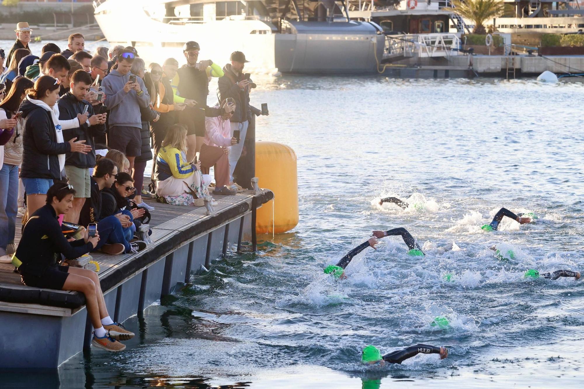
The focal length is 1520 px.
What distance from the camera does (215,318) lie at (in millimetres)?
16750

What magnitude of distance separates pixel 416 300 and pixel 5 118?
6.13 m

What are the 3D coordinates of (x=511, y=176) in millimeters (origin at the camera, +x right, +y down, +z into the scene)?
(5632, -464, 38969)

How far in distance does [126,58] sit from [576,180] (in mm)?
21001

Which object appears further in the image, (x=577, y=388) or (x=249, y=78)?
(x=249, y=78)

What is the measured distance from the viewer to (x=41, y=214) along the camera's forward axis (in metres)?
12.2

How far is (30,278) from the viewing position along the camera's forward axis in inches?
488

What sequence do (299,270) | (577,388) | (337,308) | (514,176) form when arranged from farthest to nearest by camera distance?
(514,176), (299,270), (337,308), (577,388)

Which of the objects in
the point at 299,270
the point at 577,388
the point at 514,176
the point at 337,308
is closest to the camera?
the point at 577,388

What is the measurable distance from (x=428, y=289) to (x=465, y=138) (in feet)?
124

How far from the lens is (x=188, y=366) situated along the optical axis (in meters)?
13.9

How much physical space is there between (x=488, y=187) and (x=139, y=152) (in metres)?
17.8

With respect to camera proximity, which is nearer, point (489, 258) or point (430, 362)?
point (430, 362)

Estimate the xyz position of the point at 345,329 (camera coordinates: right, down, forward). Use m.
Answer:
(0.56, 1.41, 15.84)

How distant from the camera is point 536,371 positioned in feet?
46.3

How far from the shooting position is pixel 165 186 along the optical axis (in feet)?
66.0

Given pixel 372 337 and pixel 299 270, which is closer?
pixel 372 337

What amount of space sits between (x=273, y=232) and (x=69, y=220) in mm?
10195

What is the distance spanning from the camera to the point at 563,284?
19.1 metres

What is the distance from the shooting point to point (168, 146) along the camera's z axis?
758 inches

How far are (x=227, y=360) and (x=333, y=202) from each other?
57.5 feet

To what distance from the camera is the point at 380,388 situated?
13.3 metres

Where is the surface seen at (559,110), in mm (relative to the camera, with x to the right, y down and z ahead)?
(12975, -4087, 73625)
